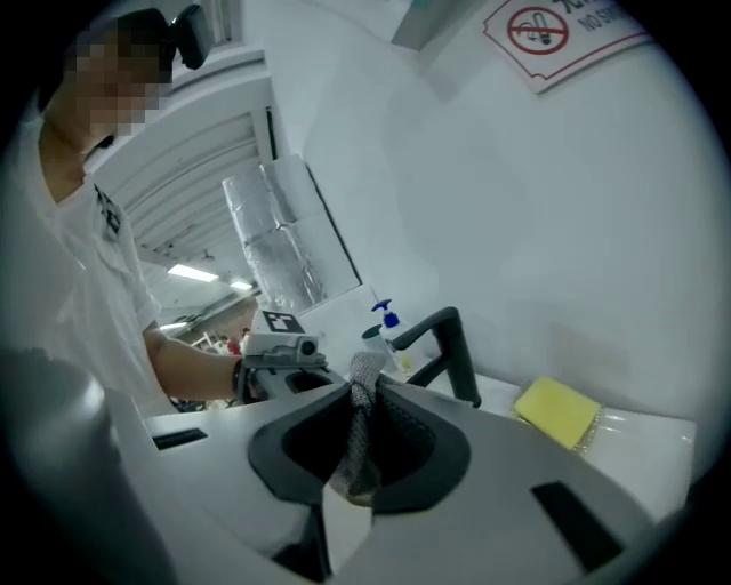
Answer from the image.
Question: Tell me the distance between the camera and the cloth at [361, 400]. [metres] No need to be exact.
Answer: 0.09

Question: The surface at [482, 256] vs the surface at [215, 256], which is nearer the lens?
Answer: surface at [482, 256]

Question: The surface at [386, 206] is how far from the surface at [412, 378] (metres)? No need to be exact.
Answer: 0.35

